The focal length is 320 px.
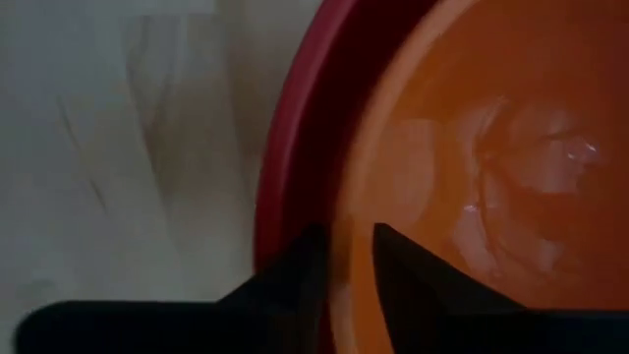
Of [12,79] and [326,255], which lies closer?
[326,255]

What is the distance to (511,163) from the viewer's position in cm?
13.9

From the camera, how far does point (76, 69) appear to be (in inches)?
5.77

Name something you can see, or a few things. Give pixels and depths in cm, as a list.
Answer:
- red bowl (294,147): 8.5 cm

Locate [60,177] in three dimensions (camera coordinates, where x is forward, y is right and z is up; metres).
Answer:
(0.153, -0.124, 0.000)

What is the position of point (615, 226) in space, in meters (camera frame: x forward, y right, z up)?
(0.147, 0.139, -0.022)

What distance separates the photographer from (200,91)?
170 millimetres

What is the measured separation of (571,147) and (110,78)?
21.6 centimetres

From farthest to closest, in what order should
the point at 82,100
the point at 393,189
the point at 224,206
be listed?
1. the point at 224,206
2. the point at 82,100
3. the point at 393,189

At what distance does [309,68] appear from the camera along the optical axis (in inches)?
3.26

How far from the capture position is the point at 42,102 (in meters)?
0.144

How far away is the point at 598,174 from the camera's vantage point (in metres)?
0.143

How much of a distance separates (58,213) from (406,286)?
0.169m

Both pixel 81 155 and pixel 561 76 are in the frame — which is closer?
pixel 561 76

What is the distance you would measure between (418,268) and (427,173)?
0.068 m

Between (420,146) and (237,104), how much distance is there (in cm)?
10.4

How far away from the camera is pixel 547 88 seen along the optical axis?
134 mm

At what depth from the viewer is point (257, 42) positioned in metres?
0.176
